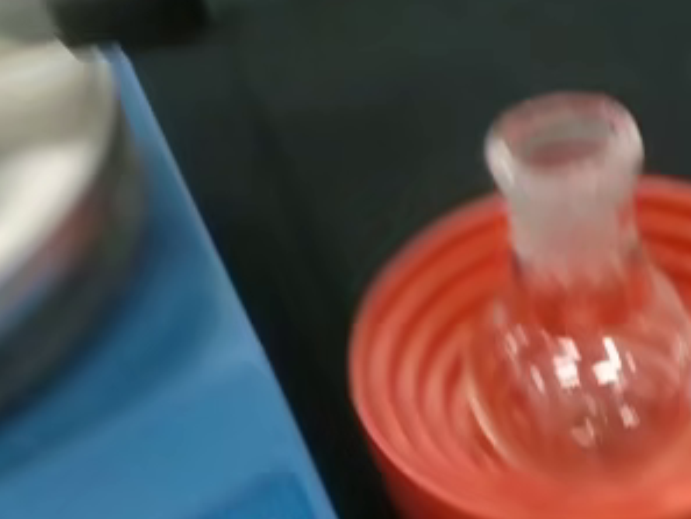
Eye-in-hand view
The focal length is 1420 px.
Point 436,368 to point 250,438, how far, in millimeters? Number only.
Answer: 48
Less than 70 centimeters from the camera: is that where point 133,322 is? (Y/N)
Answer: Y
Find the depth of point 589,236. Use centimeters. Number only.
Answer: 25.2
